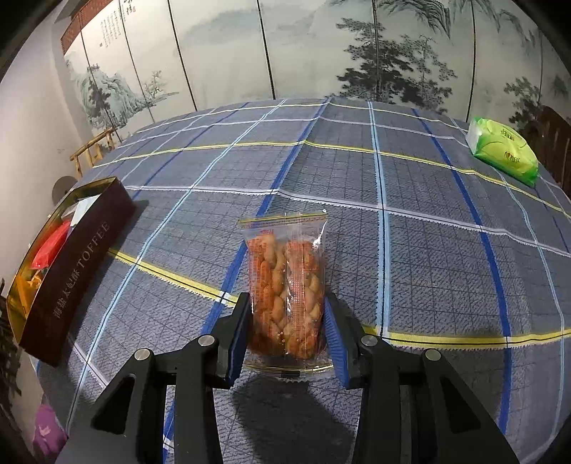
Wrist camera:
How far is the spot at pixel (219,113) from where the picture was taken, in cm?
~46.8 cm
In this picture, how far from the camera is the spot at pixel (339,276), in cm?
~14.1 cm
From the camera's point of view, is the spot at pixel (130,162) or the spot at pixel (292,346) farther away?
the spot at pixel (130,162)
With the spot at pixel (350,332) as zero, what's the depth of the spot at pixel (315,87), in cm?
~73.8 cm
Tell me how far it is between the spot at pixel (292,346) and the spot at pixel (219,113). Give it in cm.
~55.2 cm
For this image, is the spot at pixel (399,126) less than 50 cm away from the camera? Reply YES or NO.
YES
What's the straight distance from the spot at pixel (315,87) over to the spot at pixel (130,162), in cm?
~84.6 cm
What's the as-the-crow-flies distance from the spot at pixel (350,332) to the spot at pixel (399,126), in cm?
~36.1 cm
